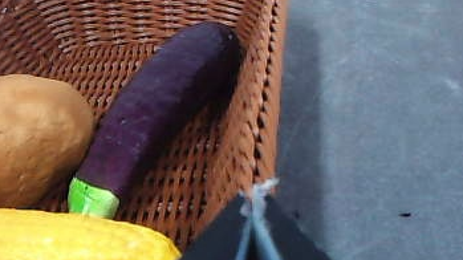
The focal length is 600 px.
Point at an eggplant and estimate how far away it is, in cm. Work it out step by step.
Location: (194, 65)
Edge pixels: (119, 92), (172, 139)
Span in the image = √((172 − 119)² + (139 − 92)²) = 71 px
Physical span ≈ 3.6 cm
Depth = focal length × physical span / span in the image = 600 × 3.6 / 71 = 30.4 cm
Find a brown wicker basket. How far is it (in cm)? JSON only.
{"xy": [80, 20], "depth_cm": 41.4}
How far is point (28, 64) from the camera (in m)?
0.386
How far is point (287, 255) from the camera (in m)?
0.099
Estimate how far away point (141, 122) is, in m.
0.292
